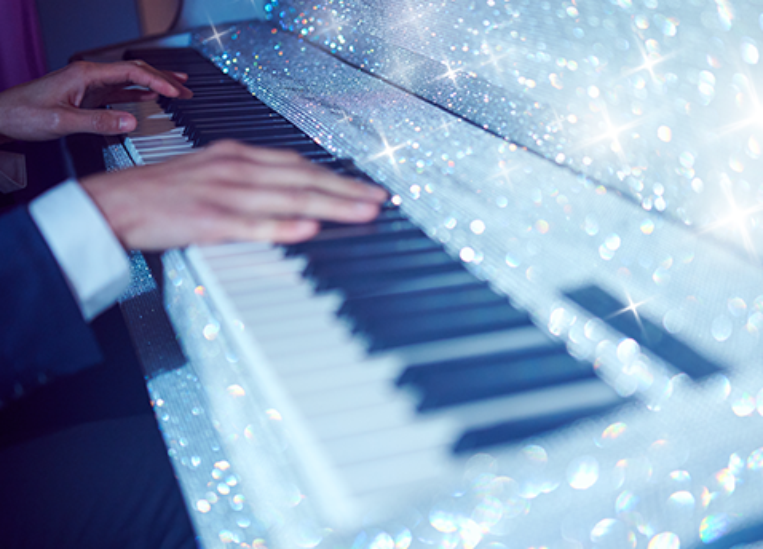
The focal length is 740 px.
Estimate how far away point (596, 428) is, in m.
0.308
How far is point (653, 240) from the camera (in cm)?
38.2
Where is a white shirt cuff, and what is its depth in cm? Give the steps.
Position in the image: (82, 246)
Edge pixels: (55, 187), (110, 305)
Size in the image = sqrt((110 - 55)**2 + (305 - 187)**2) = 130 px
Actual size ~ 7.5 cm
Distance = focal length * actual size / size in the image = 740 * 7.5 / 130 = 42.7 cm
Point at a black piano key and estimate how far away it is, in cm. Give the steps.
Position in the image: (492, 377)
Edge pixels: (399, 385), (588, 364)
Size in the image = sqrt((588 - 399)**2 + (385 - 364)**2) = 190 px
Actual size ~ 8.5 cm
Distance = focal length * actual size / size in the image = 740 * 8.5 / 190 = 33.1 cm
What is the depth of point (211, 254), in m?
0.414
